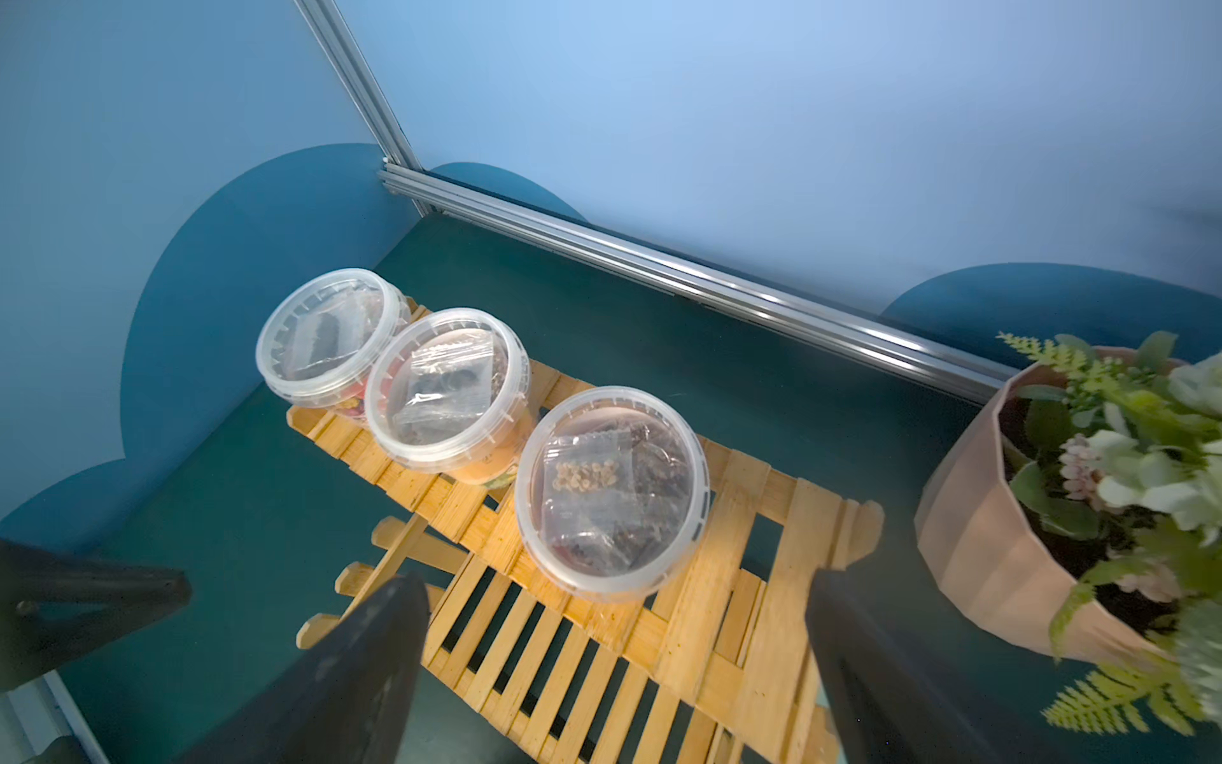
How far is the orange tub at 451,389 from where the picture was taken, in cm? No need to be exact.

18 cm

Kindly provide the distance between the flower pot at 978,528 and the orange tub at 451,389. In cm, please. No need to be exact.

38 cm

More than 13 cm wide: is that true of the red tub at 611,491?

no

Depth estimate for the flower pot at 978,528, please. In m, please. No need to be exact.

0.32 m

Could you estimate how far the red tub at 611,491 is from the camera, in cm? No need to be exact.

15 cm

